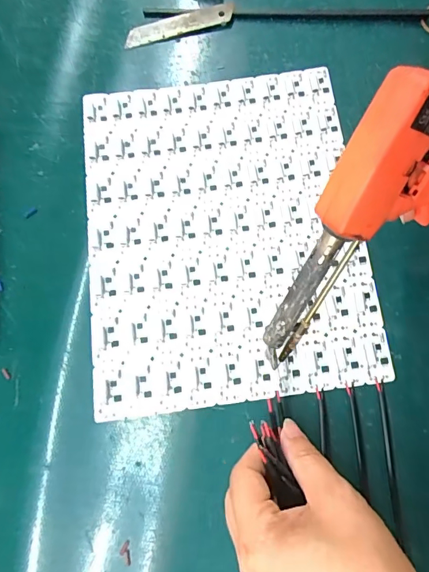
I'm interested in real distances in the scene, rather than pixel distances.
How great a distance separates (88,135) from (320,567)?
30.7 cm

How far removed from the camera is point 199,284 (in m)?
0.305

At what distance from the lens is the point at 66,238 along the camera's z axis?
322mm

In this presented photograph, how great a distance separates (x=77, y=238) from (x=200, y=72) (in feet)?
0.541

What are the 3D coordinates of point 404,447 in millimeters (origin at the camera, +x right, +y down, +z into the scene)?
(122, 102, 277)

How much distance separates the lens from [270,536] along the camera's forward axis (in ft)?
0.686

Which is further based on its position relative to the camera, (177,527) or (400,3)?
(400,3)

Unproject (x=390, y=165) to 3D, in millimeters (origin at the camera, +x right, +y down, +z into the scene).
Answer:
(82, -56, 189)

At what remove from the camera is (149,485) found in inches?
11.35

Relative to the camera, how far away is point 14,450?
0.301 meters

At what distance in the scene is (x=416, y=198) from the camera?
0.211 meters

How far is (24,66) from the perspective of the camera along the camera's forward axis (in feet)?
1.146

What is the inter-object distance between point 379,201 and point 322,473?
145 mm

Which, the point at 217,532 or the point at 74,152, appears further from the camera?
the point at 74,152

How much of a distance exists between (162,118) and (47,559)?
1.001 ft

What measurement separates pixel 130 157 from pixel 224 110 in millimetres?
82

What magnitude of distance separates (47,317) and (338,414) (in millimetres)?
209

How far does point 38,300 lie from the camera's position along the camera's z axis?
12.45 inches

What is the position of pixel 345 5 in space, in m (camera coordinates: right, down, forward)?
(0.110, -0.236, 0.332)

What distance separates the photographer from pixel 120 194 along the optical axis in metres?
0.319

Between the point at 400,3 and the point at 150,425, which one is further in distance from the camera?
the point at 400,3
